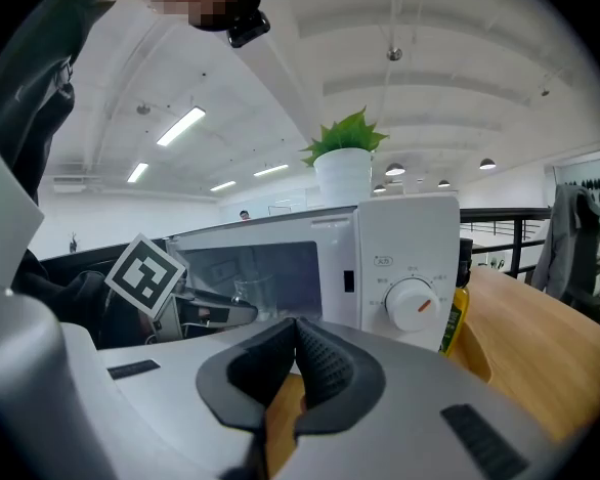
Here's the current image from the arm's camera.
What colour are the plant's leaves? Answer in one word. Green
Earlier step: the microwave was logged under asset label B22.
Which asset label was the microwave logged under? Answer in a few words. Label B22
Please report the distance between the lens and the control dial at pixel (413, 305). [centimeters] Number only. 9.2
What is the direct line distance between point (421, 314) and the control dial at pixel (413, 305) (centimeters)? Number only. 1.1
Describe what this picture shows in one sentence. A gripper with black fingers faces a white microwave with a potted plant on top, on a wooden surface in a large white room.
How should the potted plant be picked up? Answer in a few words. Grip the pot, keeping it upright
